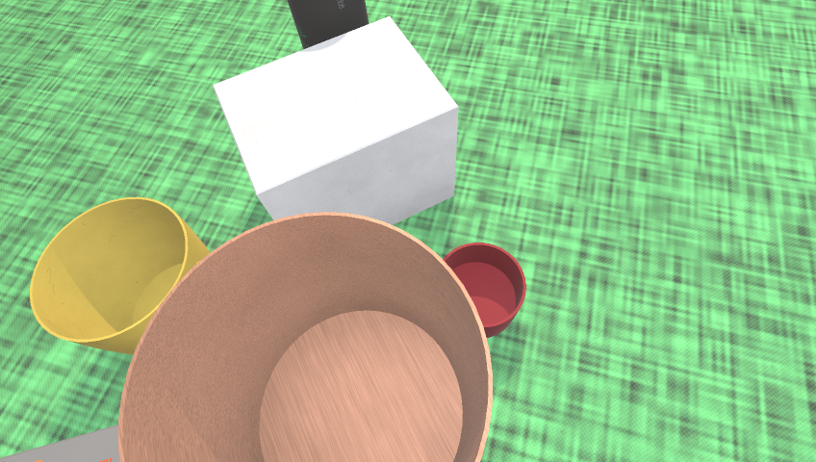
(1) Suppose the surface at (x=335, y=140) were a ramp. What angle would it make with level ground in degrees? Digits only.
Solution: 0
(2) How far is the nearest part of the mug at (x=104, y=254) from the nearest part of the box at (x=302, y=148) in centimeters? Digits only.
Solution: 2.3
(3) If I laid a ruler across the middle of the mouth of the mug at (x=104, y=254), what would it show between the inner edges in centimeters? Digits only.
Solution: 8.4
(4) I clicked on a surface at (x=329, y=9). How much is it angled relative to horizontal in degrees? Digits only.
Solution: 90
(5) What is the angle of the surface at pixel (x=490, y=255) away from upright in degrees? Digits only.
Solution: 2
